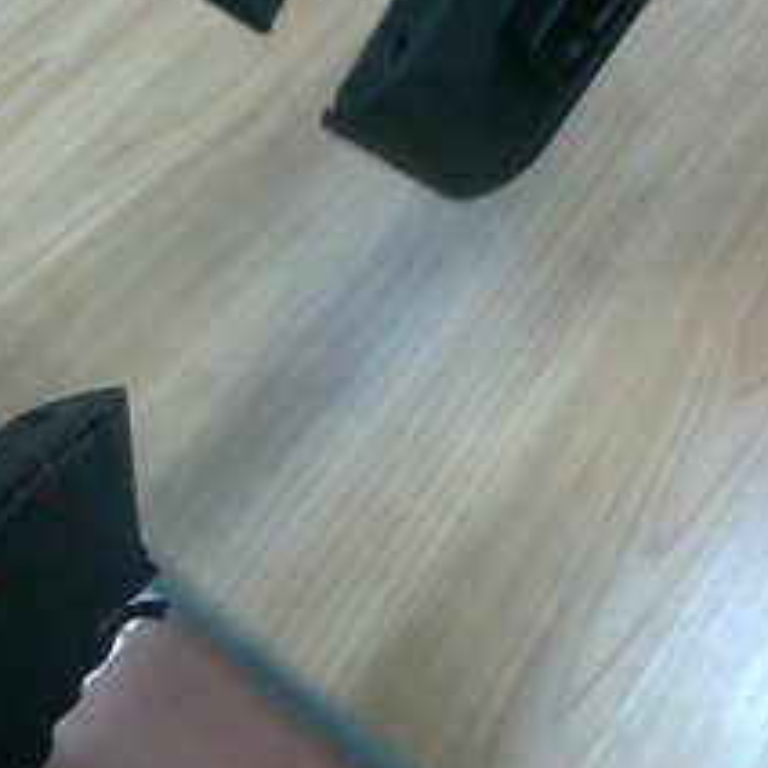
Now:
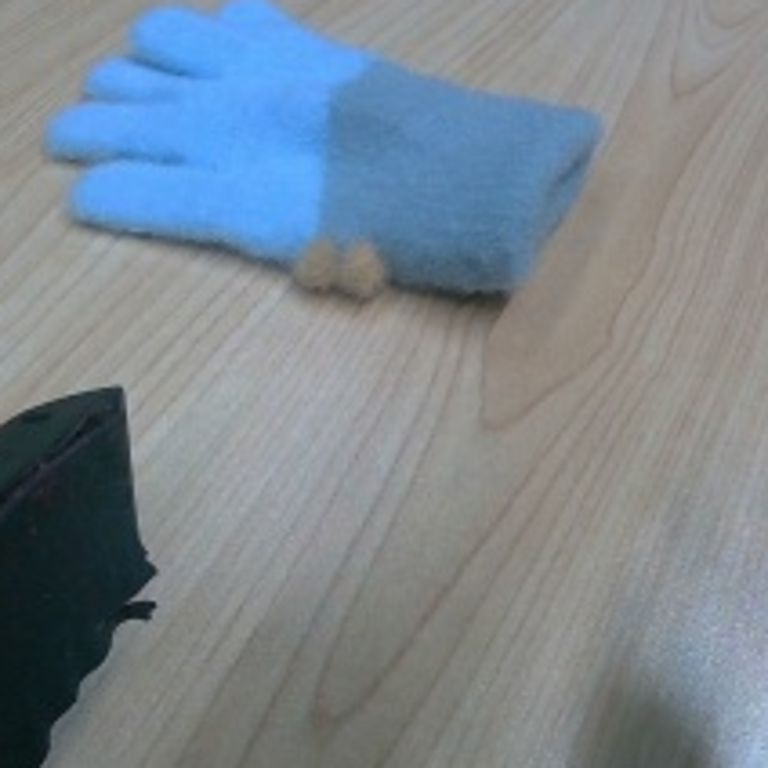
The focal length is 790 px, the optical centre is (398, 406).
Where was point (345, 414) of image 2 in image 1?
[654, 376]
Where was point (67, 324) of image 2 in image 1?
[474, 298]
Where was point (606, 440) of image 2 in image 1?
out of view
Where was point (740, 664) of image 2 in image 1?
out of view
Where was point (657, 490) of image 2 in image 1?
out of view
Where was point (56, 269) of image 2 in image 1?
[459, 256]
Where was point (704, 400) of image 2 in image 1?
out of view
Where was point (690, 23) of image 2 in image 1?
out of view
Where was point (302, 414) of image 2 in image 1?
[627, 374]
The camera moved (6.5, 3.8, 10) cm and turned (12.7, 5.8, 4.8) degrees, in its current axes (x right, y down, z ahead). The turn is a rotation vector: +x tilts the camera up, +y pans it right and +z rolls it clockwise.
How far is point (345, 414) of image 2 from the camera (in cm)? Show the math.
Same point in image 1: (654, 376)
Lens distortion: small
With the camera's turn undone = (654, 376) rotated by (-12.7, -5.8, -4.8) degrees = (575, 533)
Shift in x = 575 − 345 = 230 px
Pixels from centre = 575 − 398 = 177 px
Depth = (focal length × move right − pixels from centre × move ahead) / shift = (790 × 6.5 − 177 × 10) / 230 = (5135 − 1770) / 230 = 3365 / 230 = 14.6 cm
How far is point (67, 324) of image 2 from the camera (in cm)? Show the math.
Same point in image 1: (474, 298)
Lens distortion: small
With the camera's turn undone = (474, 298) rotated by (-12.7, -5.8, -4.8) degrees = (391, 471)
Shift in x = 391 − 67 = 324 px
Pixels from centre = 391 − 398 = -7 px
Depth = (focal length × move right − pixels from centre × move ahead) / shift = (790 × 6.5 − (-7) × 10) / 324 = (5135 − (-70)) / 324 = 5205 / 324 = 16.1 cm
